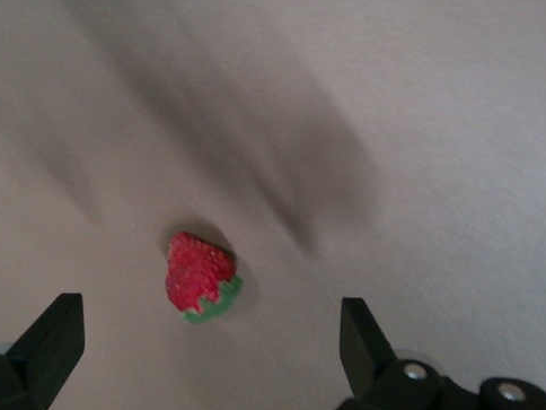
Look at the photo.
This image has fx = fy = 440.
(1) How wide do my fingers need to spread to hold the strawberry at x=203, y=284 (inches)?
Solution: The strawberry at x=203, y=284: about 1.2 in.
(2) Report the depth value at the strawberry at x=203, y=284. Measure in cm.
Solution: Depth: 17.6 cm.
